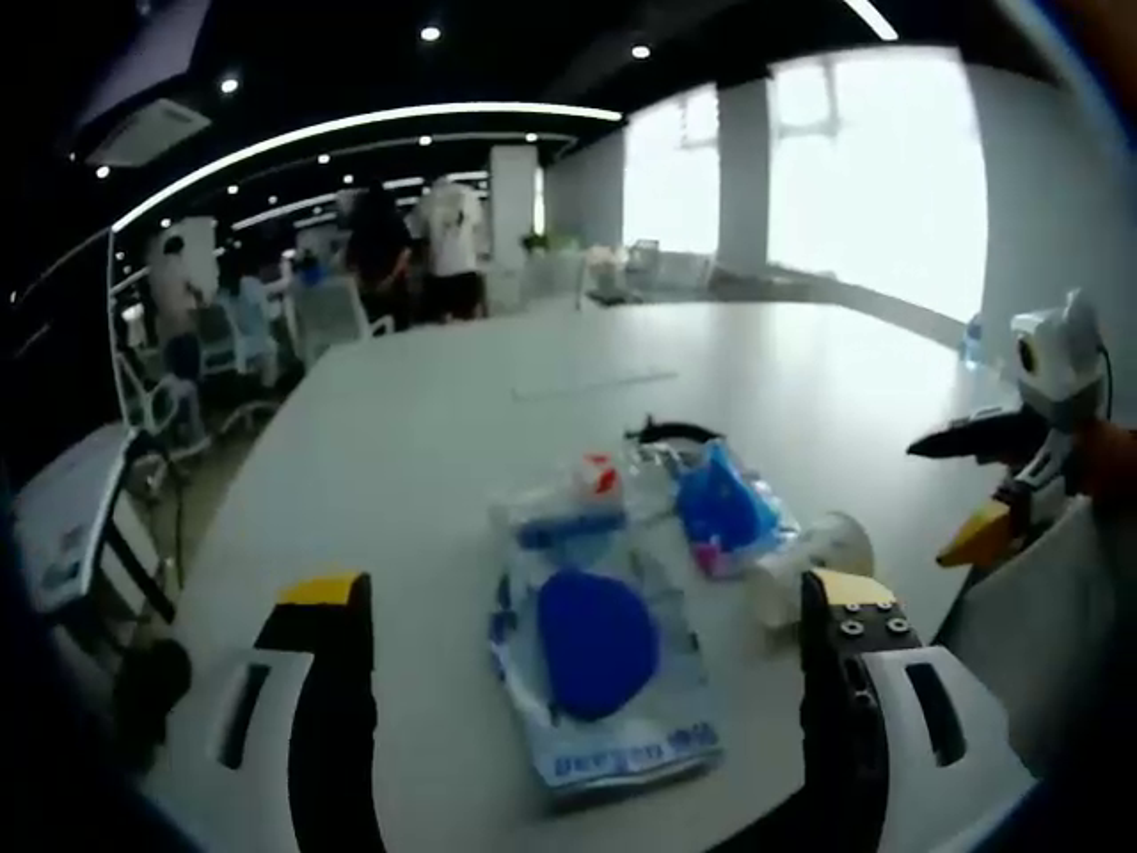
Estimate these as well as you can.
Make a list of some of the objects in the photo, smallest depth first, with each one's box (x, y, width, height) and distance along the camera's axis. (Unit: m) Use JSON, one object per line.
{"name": "white paper cup", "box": [748, 512, 126, 117], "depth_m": 0.205}
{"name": "blue oval object", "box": [537, 570, 122, 151], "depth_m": 0.209}
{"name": "clear plastic package", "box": [489, 457, 232, 341], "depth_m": 0.287}
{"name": "blue plastic packet", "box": [675, 439, 123, 140], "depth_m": 0.294}
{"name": "white office chair", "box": [293, 277, 78, 93], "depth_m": 1.856}
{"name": "white office chair", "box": [521, 251, 63, 62], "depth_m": 2.265}
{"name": "white office chair", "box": [648, 252, 66, 43], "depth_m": 2.584}
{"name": "white office chair", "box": [485, 263, 39, 53], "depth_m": 2.665}

